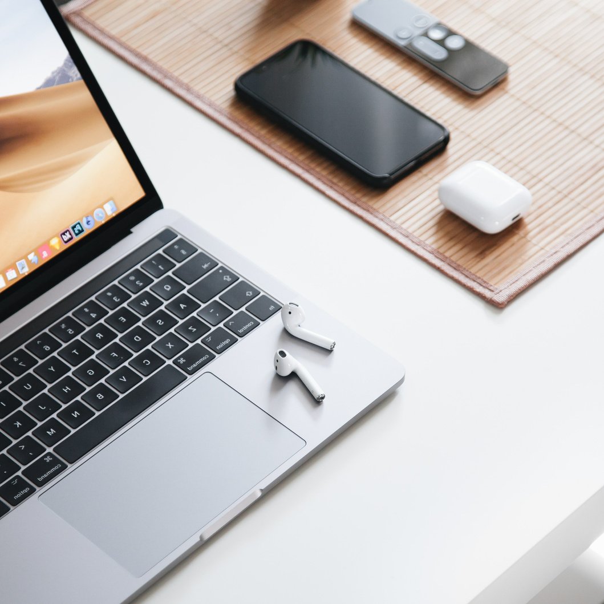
| proximity winner the black smartphone at pixel (341,112) vs the black keyboard key at pixel (120,413) | the black keyboard key |
| the airpods charging case at pixel (484,197) depth | 88.6cm |
| true distance the second white earbud at pixel (299,331) to the airpods charging case at pixel (484,197) | 15.9cm |
| the second white earbud at pixel (299,331) z distance from camera | 82.5cm |
| the spot at pixel (55,86) observed depth | 84.3cm |
